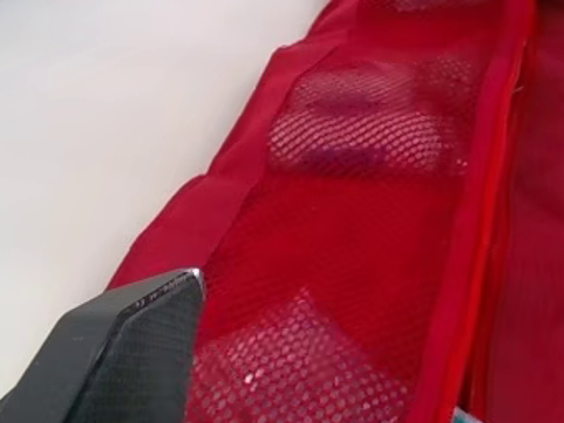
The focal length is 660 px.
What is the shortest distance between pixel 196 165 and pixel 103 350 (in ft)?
0.833

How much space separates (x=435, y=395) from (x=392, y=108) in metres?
0.156

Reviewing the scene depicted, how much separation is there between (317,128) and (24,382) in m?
0.242

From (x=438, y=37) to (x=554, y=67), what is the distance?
6.8 cm

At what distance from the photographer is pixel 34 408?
0.065 m

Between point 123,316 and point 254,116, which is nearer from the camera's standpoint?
point 123,316

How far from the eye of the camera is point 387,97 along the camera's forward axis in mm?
314

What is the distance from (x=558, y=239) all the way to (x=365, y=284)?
3.29 inches

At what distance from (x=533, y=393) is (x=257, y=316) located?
0.319ft

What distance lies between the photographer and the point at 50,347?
7.3cm

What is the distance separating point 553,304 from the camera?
0.749ft

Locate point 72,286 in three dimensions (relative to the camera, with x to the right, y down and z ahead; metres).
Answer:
(-0.081, 0.030, 0.265)

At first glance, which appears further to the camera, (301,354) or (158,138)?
(158,138)

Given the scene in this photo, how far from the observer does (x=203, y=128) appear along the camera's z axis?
1.128 feet

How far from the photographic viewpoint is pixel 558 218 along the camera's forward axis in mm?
260

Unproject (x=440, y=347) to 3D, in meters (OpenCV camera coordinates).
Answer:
(0.052, 0.044, 0.205)

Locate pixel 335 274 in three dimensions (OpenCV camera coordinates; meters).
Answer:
(0.021, 0.024, 0.241)

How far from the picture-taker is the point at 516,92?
12.56 inches

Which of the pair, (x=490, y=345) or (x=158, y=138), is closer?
(x=490, y=345)

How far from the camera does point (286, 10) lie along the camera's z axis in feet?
1.456

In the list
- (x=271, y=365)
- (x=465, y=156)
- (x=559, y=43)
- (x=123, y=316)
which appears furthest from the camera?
(x=559, y=43)

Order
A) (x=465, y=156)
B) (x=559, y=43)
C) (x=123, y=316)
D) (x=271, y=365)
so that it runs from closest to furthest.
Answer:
(x=123, y=316), (x=271, y=365), (x=465, y=156), (x=559, y=43)

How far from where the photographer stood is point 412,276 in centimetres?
23.6
